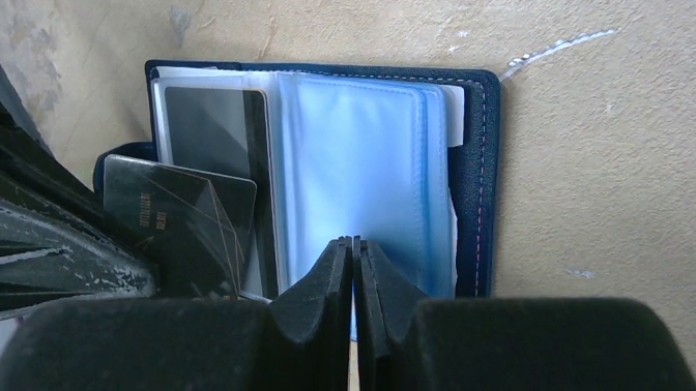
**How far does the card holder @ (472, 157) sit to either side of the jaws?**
right: 3.4 cm

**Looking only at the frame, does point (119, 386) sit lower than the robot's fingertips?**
yes

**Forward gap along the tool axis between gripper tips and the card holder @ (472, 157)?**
approx. 0.8 cm

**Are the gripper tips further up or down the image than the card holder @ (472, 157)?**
down

